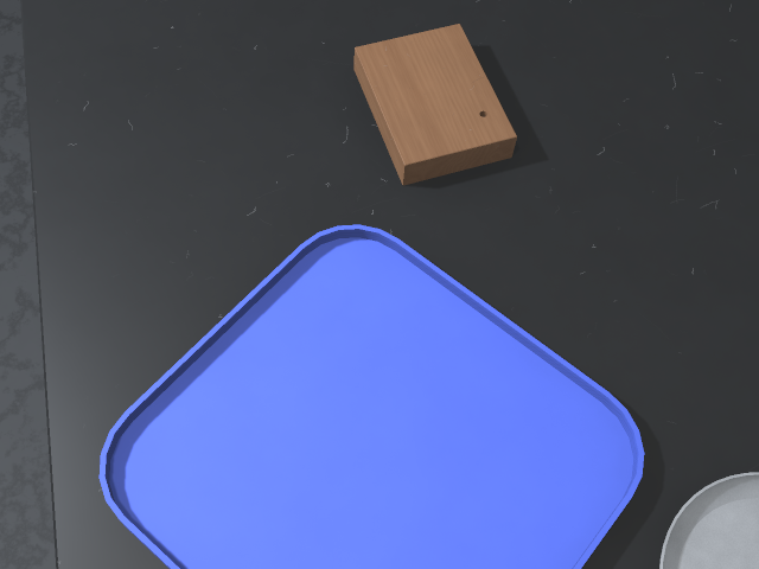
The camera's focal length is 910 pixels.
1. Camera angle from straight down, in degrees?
29°
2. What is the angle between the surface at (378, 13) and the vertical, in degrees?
90°
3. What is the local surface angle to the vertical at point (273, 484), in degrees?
90°
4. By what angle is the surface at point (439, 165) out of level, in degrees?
90°
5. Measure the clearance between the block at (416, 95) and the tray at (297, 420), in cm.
5.4 centimetres
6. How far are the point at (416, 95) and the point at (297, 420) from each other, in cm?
28.3 centimetres
